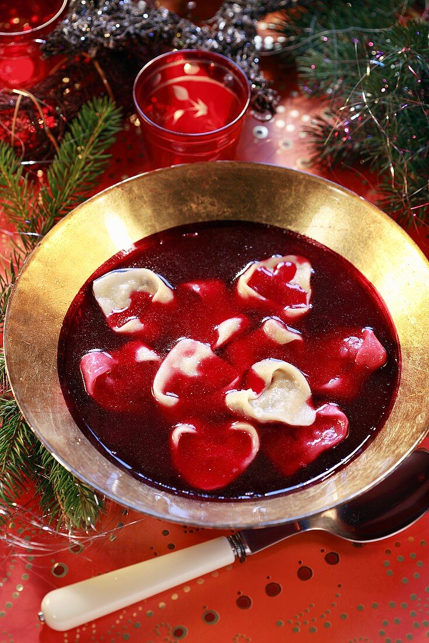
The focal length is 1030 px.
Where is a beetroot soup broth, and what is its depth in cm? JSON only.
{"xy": [228, 360], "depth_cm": 50.7}
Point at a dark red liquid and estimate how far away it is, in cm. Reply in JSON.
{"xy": [225, 263], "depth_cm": 54.3}
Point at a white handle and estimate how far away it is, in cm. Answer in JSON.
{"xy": [132, 584], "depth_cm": 46.7}
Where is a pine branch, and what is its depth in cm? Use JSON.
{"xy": [80, 159], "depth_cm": 58.7}
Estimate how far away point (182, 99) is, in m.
0.606
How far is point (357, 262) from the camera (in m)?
0.538
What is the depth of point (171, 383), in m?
0.497
